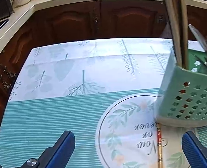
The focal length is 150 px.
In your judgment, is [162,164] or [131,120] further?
[131,120]

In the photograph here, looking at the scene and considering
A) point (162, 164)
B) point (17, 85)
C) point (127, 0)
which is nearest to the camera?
point (162, 164)

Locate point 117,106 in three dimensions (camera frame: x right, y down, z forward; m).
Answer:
(0.030, 0.050, 0.321)

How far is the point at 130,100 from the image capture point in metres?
0.328

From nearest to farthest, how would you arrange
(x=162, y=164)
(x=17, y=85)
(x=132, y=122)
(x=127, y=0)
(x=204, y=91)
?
1. (x=204, y=91)
2. (x=162, y=164)
3. (x=132, y=122)
4. (x=17, y=85)
5. (x=127, y=0)

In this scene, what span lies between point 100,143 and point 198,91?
0.658 feet

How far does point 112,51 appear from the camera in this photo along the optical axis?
0.464 meters

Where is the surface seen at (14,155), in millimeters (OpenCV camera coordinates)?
(-206, 150, 250)

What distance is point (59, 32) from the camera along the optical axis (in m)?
0.822

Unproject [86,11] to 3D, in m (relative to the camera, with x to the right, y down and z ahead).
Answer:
(-0.106, -0.402, 0.740)

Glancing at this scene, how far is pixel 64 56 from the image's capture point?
46.6 cm

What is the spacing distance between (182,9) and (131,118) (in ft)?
0.758

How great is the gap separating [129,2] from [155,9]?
0.162m

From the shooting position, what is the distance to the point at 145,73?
38.6 centimetres

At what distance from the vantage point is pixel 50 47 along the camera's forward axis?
51.3 centimetres

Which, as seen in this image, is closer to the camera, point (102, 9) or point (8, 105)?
point (8, 105)

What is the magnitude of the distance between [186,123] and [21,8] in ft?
3.219

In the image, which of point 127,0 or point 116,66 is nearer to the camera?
point 116,66

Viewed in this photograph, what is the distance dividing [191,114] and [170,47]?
31.7 centimetres

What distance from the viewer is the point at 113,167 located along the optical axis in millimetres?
232

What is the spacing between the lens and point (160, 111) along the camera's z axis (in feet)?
0.857

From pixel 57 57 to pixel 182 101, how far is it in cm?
39.4

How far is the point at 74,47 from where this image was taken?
1.615ft
